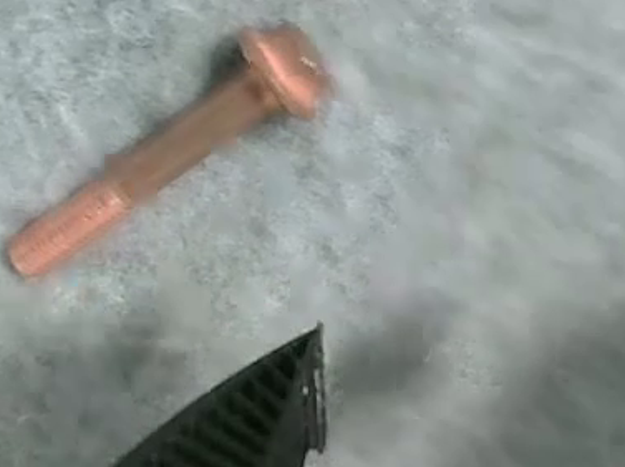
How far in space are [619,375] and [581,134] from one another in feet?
0.213

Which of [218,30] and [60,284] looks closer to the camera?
[218,30]

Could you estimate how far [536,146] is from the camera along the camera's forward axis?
0.511 ft

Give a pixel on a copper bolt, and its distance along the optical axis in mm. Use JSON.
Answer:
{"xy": [163, 156], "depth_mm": 150}

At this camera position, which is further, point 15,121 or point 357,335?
point 357,335

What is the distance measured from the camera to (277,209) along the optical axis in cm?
15.9

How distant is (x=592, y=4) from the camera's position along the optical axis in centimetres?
14.3

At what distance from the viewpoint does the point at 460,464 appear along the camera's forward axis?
0.622ft

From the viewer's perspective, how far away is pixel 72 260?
16.3 centimetres

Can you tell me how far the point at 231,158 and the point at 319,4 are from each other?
0.036 meters

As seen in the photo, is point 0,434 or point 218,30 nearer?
point 218,30

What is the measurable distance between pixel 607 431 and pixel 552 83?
3.70 inches

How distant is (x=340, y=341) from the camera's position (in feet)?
0.568

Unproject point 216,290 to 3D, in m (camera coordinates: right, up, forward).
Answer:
(-0.021, -0.012, 0.166)

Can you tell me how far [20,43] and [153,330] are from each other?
0.216 ft

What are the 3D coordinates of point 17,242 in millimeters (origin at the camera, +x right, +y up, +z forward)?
(-60, -2, 158)

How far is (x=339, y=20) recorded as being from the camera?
0.143 metres

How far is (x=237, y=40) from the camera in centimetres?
14.3
